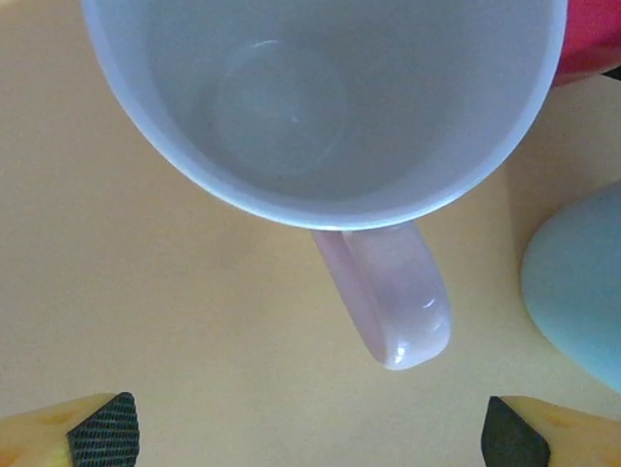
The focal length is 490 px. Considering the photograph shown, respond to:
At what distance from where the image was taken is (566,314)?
6.34 inches

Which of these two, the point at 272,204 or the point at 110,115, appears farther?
the point at 110,115

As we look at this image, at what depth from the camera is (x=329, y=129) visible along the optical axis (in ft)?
0.573

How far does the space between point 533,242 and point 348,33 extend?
4.18 inches

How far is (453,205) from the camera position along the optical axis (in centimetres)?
18.9

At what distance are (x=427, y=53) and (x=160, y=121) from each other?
0.069 meters

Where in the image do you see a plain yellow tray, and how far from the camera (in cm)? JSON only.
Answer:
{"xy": [92, 274], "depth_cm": 16.9}

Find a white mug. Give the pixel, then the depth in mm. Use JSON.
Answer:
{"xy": [316, 61], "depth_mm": 173}

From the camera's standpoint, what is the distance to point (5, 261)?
0.165 meters

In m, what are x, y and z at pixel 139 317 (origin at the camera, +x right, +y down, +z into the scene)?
(-0.061, 0.030, 0.172)

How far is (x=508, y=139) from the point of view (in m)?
0.084

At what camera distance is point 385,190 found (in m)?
0.095

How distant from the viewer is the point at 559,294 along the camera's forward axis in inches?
6.46

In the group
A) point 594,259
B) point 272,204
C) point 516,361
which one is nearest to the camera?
point 272,204

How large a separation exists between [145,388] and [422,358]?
4.39 inches

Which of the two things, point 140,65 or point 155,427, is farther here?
point 155,427

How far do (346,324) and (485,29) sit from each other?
0.115m

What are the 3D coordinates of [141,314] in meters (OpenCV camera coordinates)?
(-0.060, 0.028, 0.172)

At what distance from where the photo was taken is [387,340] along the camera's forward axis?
0.320ft
